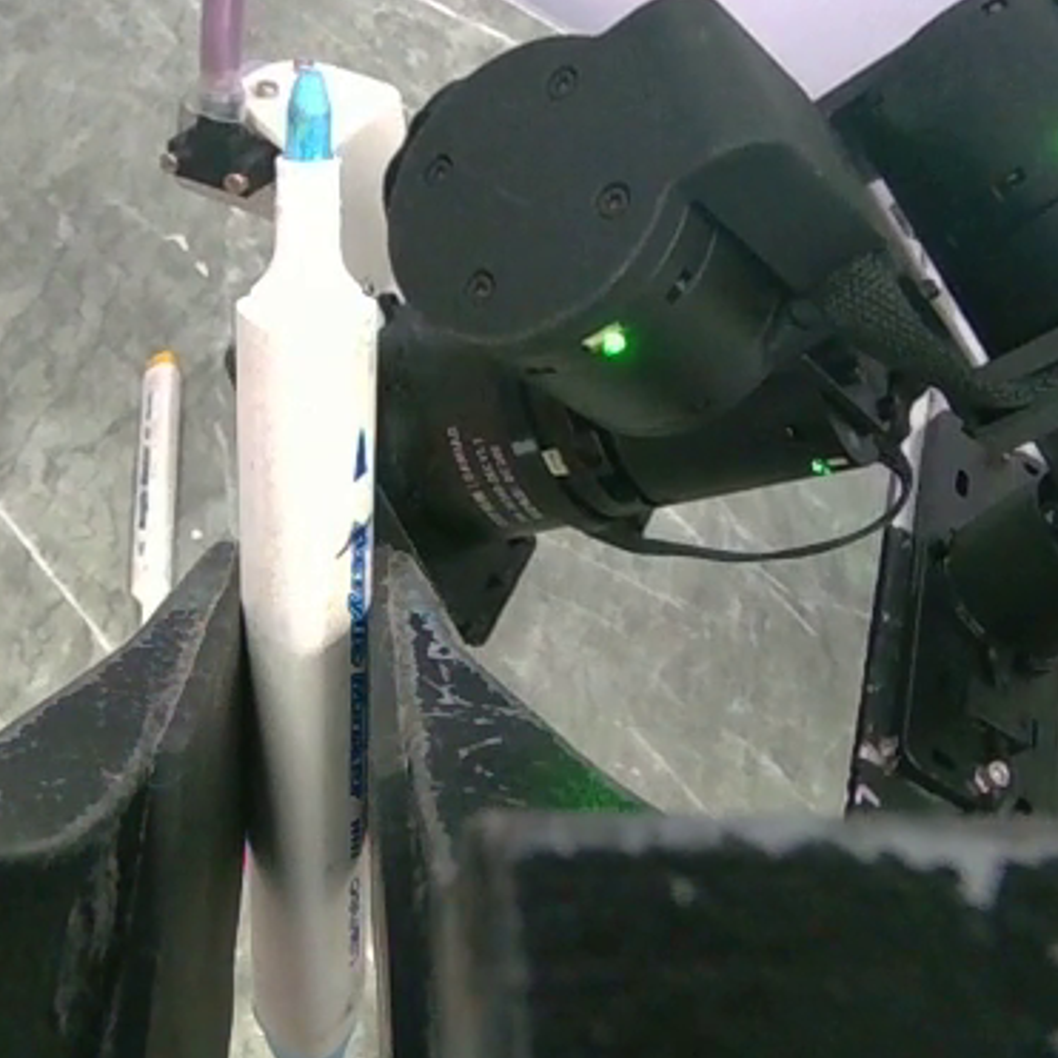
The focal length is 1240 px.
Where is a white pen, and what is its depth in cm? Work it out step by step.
Location: (309, 317)
Edges: (240, 576), (366, 576)
Size in pixels = 366 - 240 = 126 px
Actual size ≈ 1.2 cm
Depth = focal length · actual size / size in pixels = 1240 · 1.2 / 126 = 11.8 cm
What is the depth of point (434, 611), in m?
0.118
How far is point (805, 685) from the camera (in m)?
0.466
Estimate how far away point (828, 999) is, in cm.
3.1
